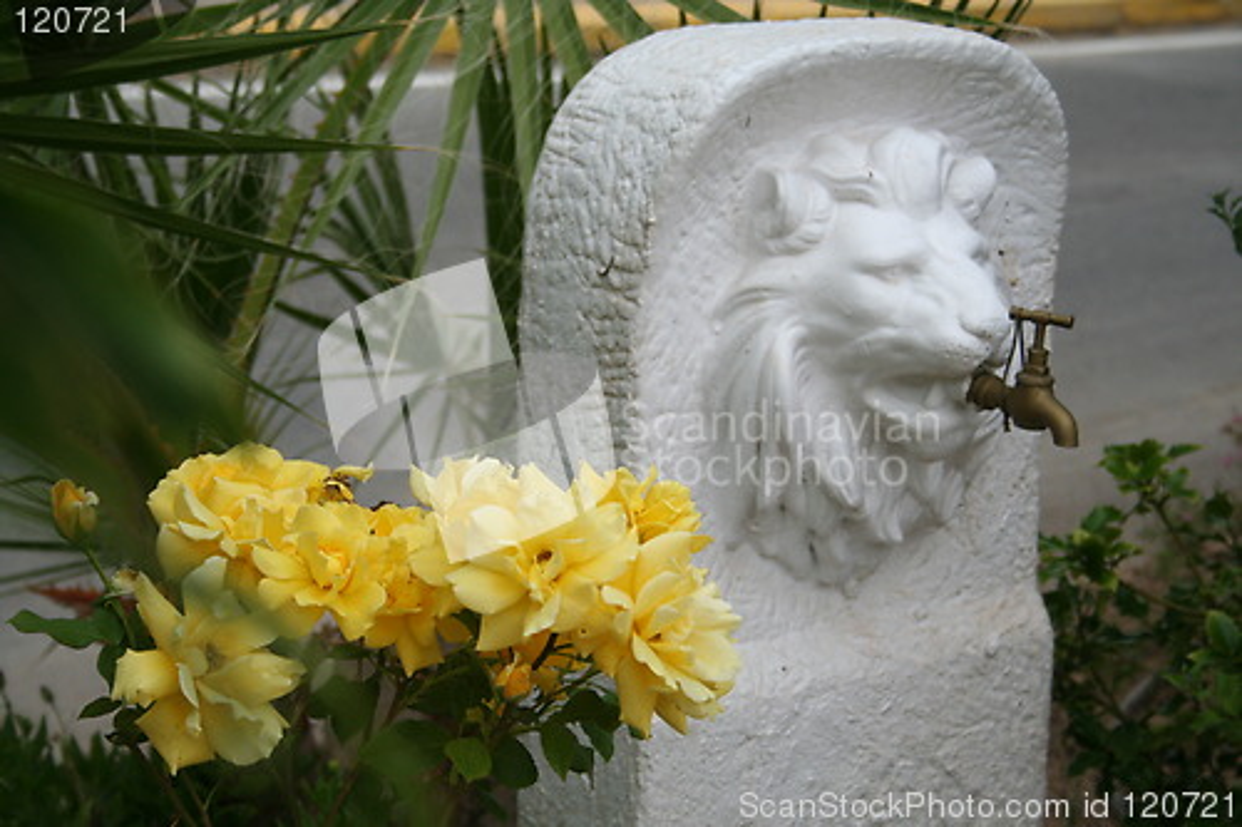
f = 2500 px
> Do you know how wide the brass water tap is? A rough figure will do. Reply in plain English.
Approximately 6 cm.
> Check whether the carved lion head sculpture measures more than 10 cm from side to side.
yes
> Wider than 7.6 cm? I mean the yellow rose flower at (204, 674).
yes
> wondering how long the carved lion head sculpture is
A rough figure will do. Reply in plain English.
Best guess, 35 cm.
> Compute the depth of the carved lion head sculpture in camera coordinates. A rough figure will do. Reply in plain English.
Maybe 193 cm.
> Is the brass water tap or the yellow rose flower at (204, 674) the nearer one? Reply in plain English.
That's the yellow rose flower.
